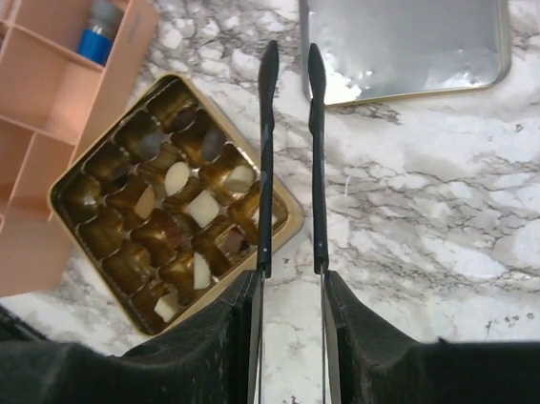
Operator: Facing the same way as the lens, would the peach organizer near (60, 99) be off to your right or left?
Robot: left
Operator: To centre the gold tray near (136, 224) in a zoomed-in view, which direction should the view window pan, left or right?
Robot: left
